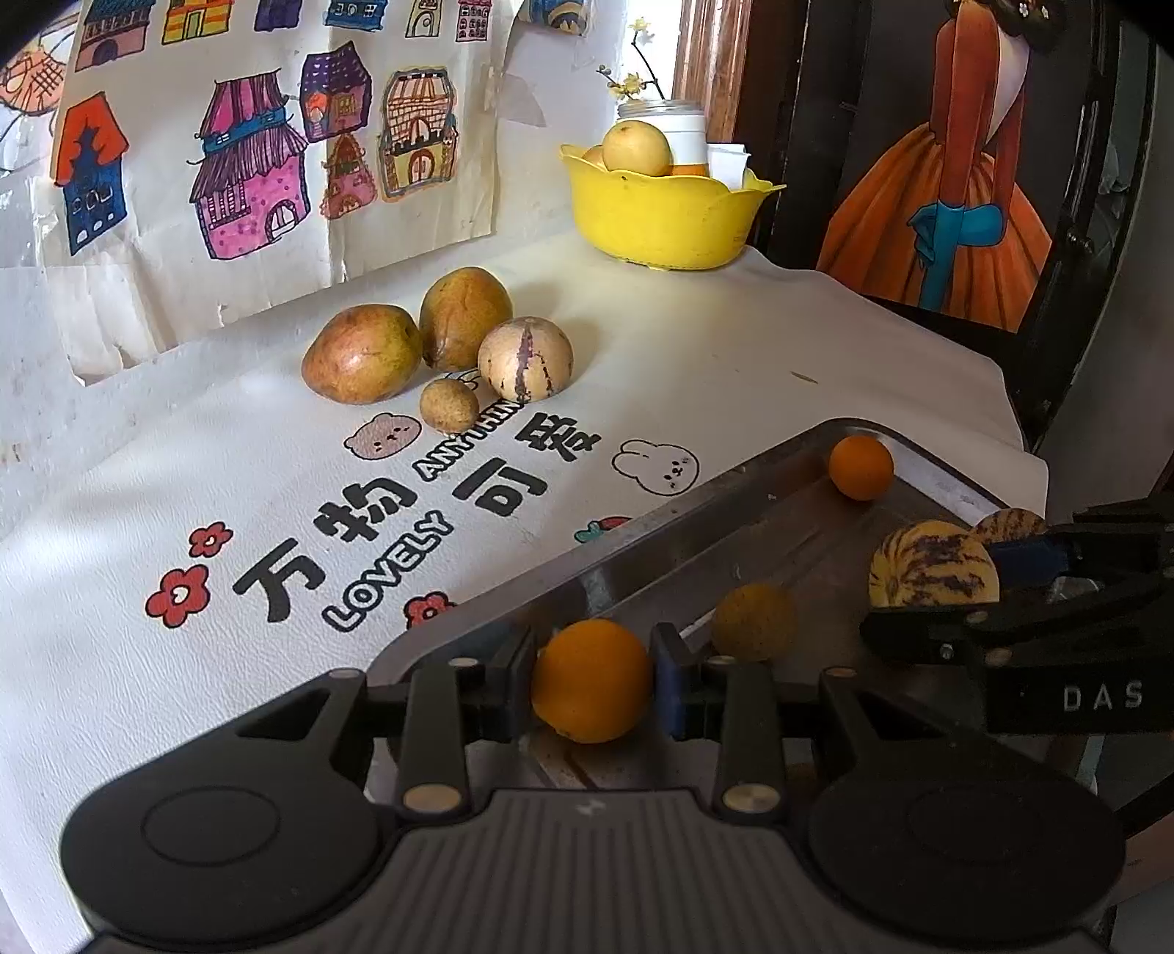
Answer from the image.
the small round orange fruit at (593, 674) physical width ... 31 mm.
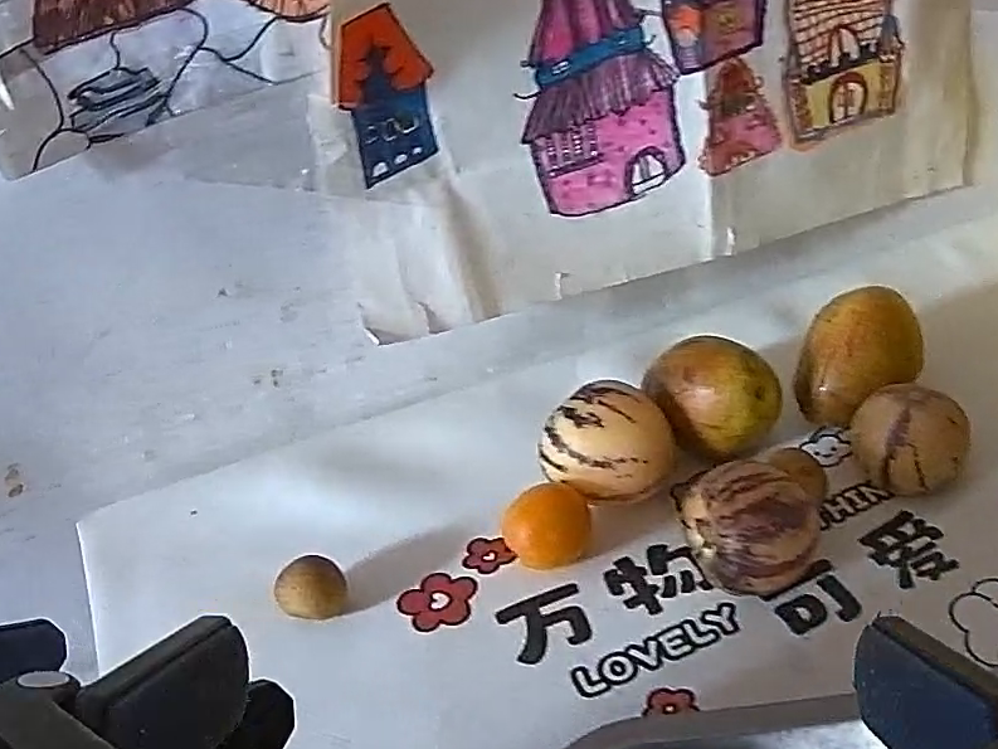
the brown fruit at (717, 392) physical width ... 48 mm.
